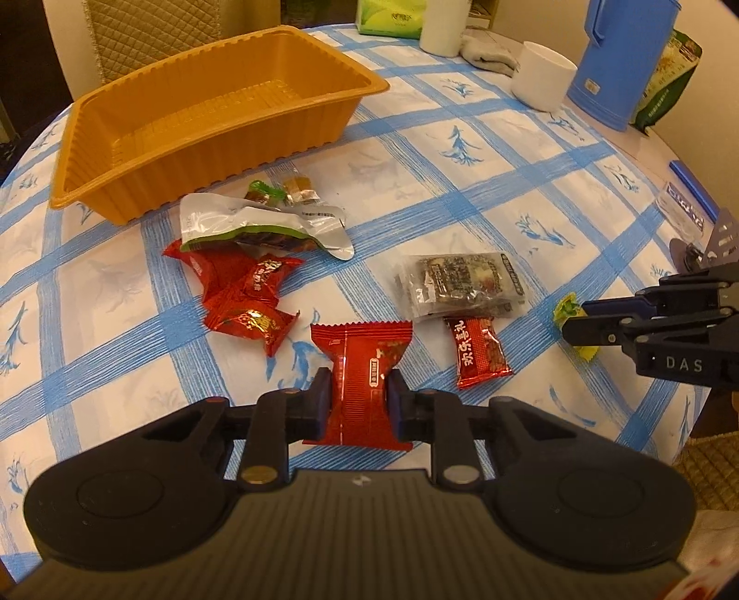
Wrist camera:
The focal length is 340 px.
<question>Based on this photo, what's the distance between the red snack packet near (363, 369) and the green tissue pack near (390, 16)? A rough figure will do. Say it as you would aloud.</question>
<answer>five hundred ninety-one millimetres</answer>
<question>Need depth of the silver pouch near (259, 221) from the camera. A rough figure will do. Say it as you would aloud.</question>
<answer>one hundred ninety-seven millimetres</answer>
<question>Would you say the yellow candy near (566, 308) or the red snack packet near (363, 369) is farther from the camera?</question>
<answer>the yellow candy</answer>
